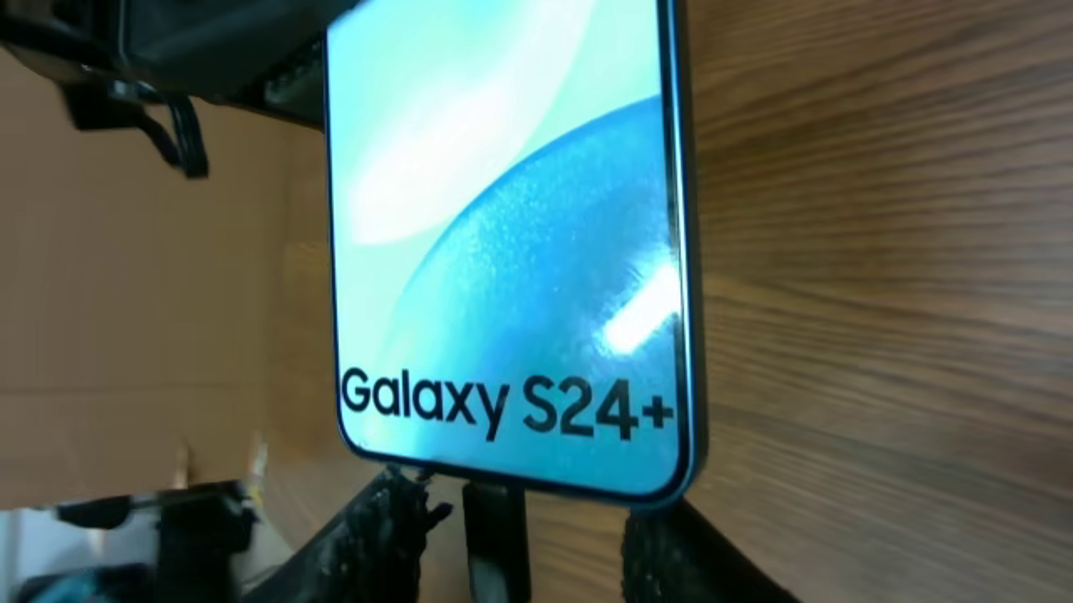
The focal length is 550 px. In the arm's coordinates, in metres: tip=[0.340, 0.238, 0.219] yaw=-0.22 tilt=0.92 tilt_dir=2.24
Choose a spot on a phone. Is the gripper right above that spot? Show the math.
Phone: pixel (515, 277)
Where the gripper would land: (530, 498)
Gap right in the image ≈ 0.005 m (measured parallel to the ground, though from here the point appears left of the landing spot)
Gap up in the image ≈ 0.037 m
Image right, in the arm's axes = (cos(yaw), sin(yaw)) = (cos(-0.22), sin(-0.22)) = (0.976, -0.218)
Image up, in the arm's axes = (-sin(yaw), cos(yaw)) = (0.218, 0.976)
Move = gap right · image right + gap up · image up = 0.005 · (0.976, -0.218) + 0.037 · (0.218, 0.976) = (0.013, 0.035) m
Goal = tip + move = (0.340, 0.238) + (0.013, 0.035) = (0.353, 0.273) m
Length of the move = √(0.013² + 0.035²) = 0.037 m
Lined up (within 0.02 m)? 0.037 ≥ 0.02, so no
